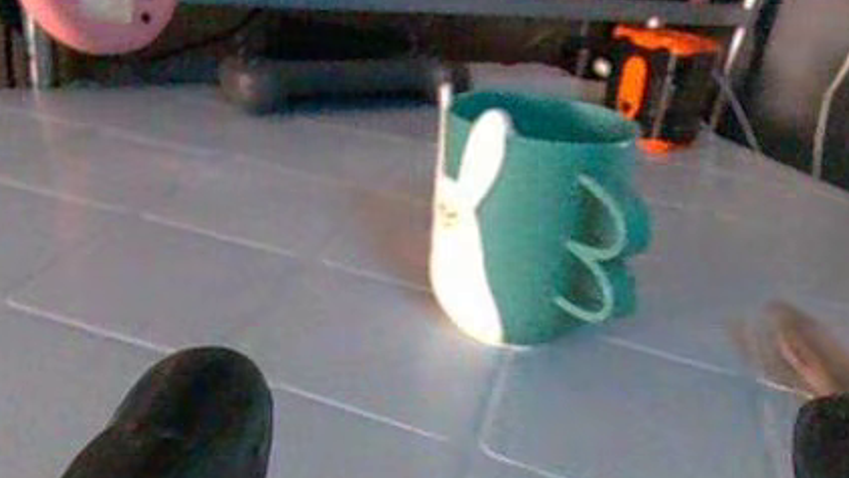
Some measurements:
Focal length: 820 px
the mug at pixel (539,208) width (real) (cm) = 8.7
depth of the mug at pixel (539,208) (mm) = 304
